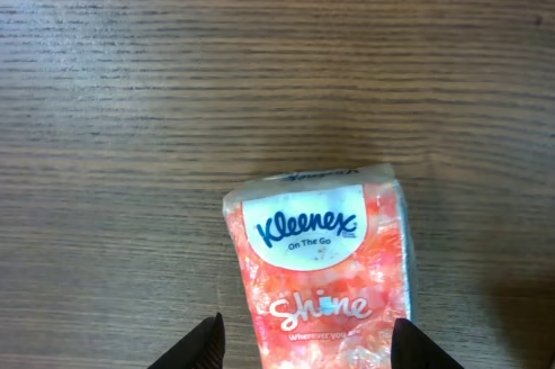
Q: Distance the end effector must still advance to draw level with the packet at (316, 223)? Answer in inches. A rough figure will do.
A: 1
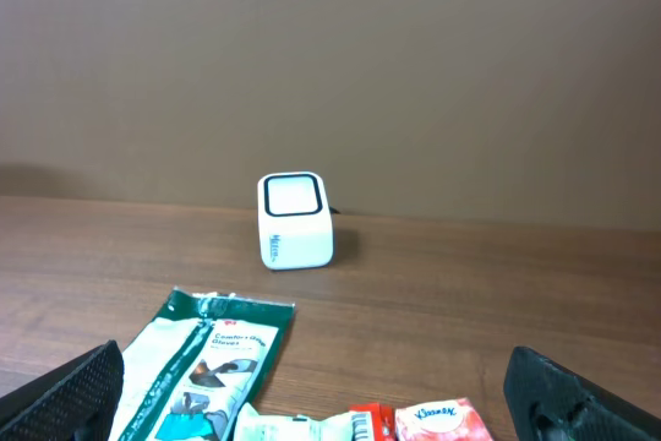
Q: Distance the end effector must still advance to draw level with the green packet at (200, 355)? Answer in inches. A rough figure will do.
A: 8
